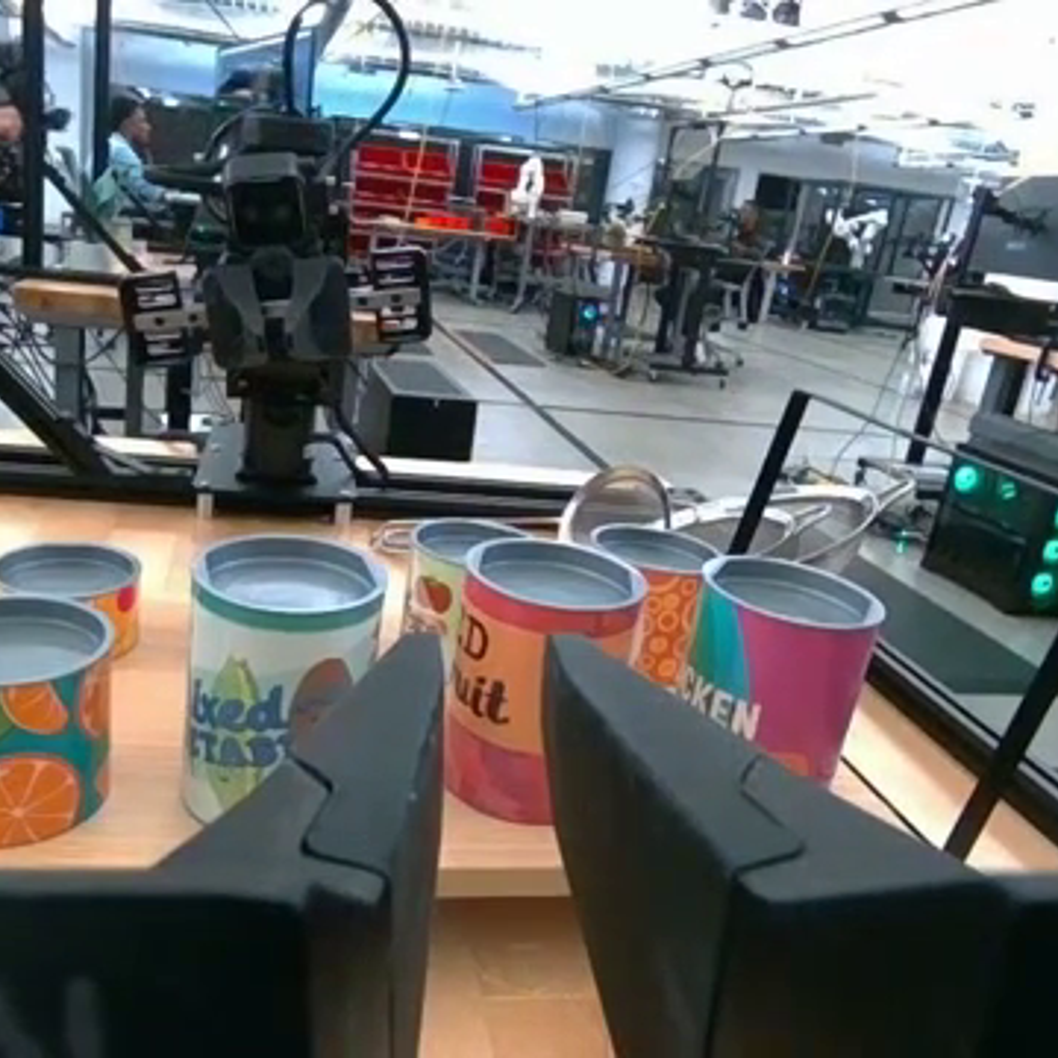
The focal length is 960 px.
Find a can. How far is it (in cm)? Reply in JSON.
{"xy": [548, 589], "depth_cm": 33.6}
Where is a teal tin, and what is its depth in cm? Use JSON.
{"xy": [7, 650], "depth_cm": 30.6}
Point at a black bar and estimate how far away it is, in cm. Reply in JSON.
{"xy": [985, 780], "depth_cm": 33.4}
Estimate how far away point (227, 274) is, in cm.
55.4
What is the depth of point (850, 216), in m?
4.289
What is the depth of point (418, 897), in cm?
8.0
